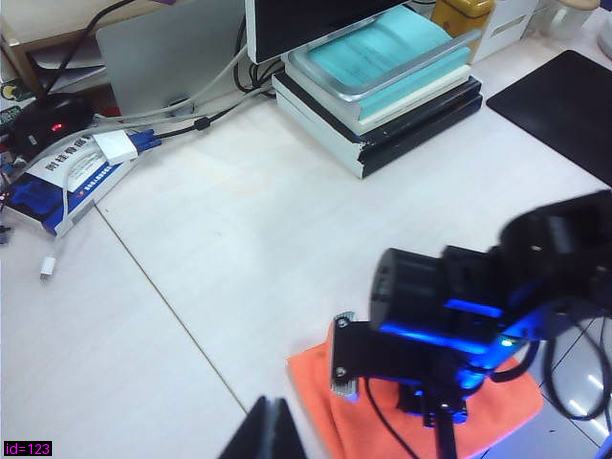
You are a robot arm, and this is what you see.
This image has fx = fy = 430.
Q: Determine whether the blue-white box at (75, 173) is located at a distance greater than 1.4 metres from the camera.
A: no
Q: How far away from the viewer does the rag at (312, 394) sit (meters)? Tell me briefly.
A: 0.450 metres.
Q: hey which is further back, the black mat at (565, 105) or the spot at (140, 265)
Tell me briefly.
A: The black mat at (565, 105).
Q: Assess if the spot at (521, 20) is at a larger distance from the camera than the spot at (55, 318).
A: yes
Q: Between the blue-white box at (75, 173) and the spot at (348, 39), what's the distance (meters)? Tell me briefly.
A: Around 0.448 metres, point to point.
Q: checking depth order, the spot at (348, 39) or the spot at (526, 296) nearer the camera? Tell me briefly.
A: The nearer one is the spot at (526, 296).
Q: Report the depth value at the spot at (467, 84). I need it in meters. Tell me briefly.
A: It's about 0.737 metres away.
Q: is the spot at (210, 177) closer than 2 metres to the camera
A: yes
